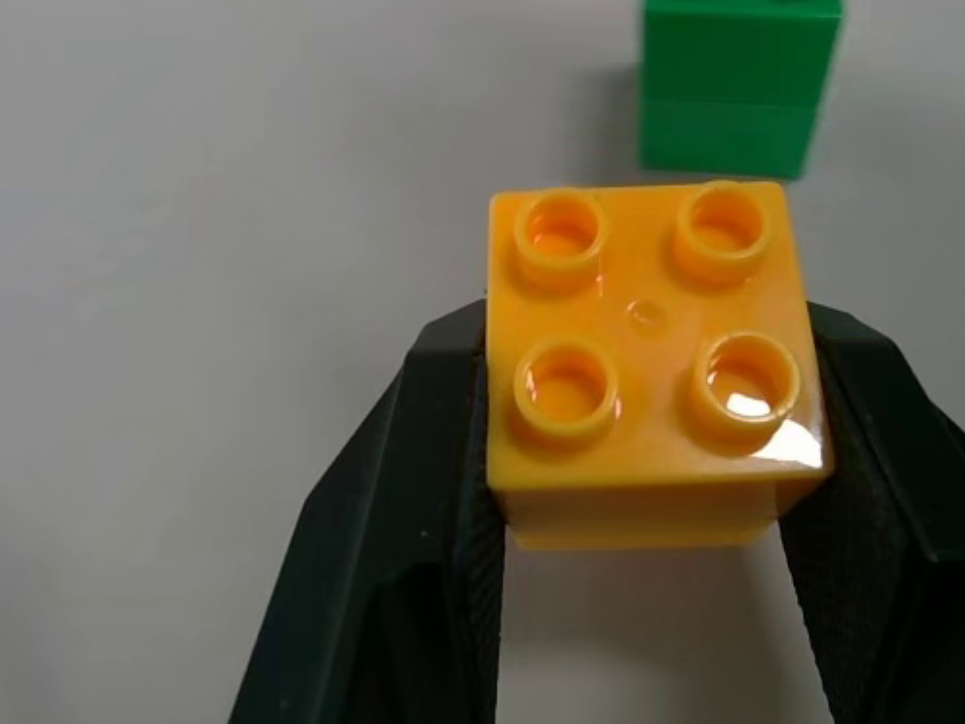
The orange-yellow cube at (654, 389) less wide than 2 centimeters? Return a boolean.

false

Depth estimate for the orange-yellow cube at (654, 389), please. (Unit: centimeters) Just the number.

7.6

